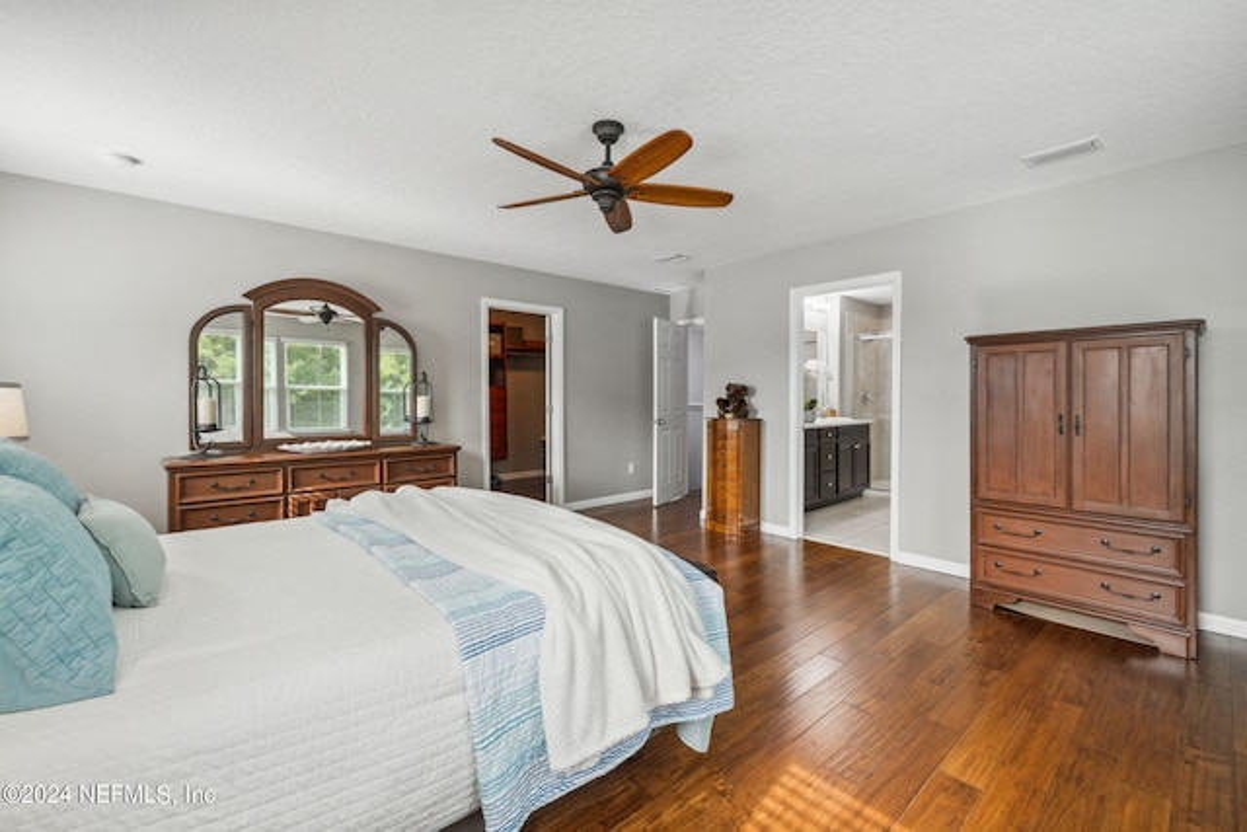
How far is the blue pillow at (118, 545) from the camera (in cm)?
149.7
